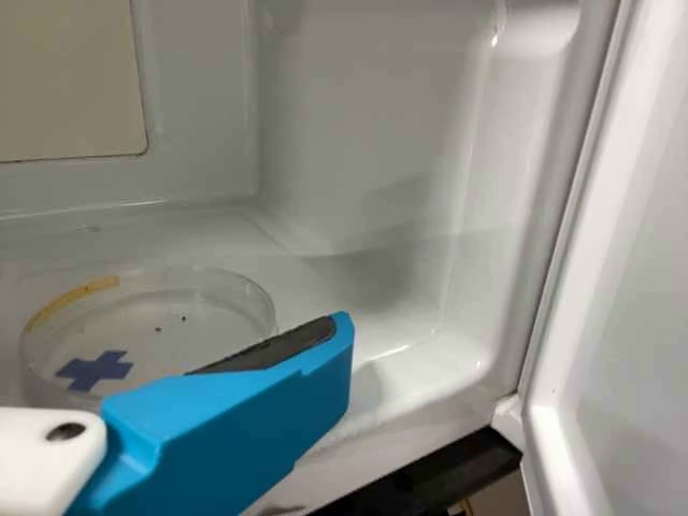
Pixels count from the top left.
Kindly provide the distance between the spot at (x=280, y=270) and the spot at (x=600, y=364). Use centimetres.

About 16.6 centimetres, straight-line.

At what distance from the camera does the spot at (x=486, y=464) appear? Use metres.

Maybe 0.194 metres.

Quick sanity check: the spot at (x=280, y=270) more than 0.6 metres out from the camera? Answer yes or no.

no

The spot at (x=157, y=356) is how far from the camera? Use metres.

Around 0.189 metres.

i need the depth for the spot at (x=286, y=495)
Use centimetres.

Depth: 15.6 centimetres.

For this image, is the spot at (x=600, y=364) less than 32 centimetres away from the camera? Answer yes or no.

yes

